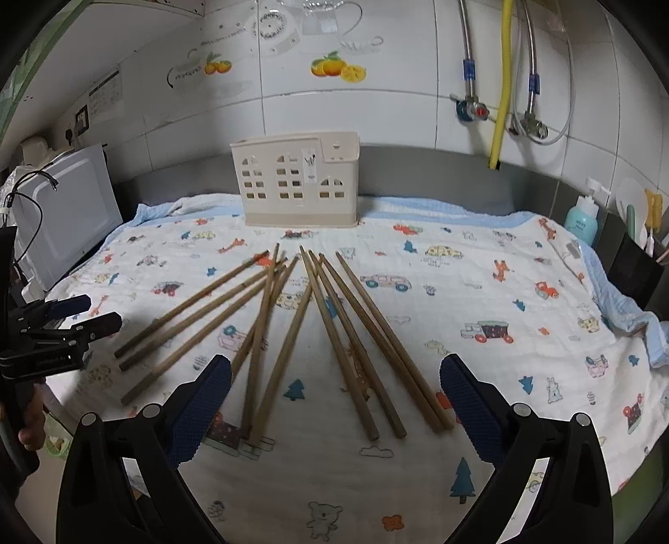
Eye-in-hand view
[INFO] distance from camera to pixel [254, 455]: 14.1cm.
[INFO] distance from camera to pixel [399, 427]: 15.4cm.
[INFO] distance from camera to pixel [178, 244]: 38.4cm.
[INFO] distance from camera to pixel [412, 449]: 14.2cm.
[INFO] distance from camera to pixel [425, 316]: 24.0cm.
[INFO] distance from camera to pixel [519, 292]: 25.7cm.
